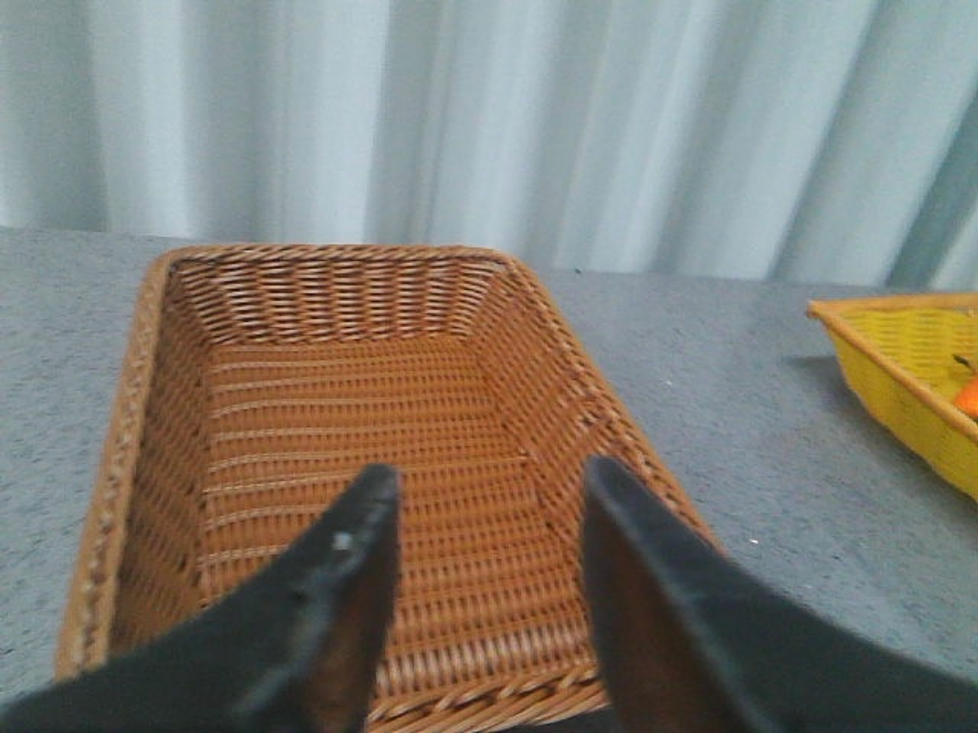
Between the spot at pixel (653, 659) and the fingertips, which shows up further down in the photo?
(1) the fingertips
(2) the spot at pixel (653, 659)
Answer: (2) the spot at pixel (653, 659)
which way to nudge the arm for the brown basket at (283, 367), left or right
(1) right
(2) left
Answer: (2) left
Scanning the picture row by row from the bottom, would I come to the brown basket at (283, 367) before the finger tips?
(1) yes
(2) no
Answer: (2) no
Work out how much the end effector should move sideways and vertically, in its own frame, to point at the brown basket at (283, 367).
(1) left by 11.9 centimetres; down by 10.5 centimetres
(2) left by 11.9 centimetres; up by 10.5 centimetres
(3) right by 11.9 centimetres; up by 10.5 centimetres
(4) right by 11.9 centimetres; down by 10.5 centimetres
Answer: (1) left by 11.9 centimetres; down by 10.5 centimetres
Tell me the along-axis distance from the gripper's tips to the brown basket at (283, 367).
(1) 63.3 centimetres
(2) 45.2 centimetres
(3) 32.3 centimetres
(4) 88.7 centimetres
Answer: (3) 32.3 centimetres
